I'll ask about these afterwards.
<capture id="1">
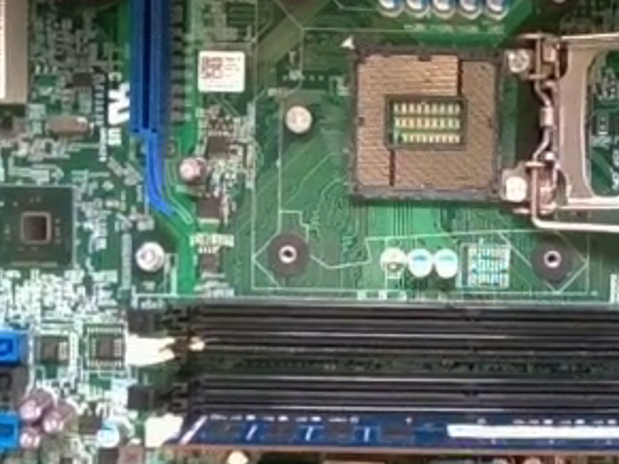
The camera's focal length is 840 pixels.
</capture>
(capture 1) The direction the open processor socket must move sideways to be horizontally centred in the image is left.
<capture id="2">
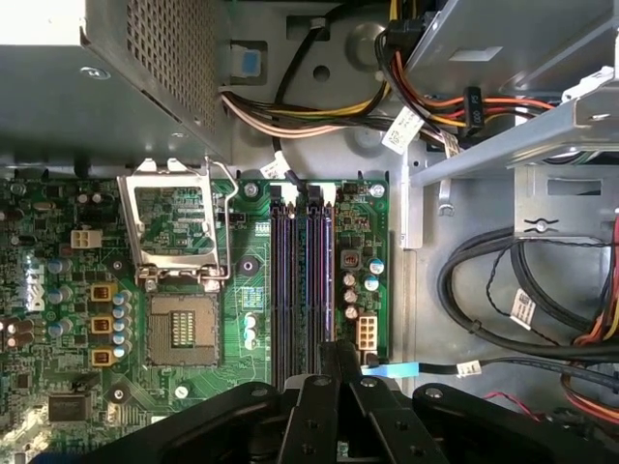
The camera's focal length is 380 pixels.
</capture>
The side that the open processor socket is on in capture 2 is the left.
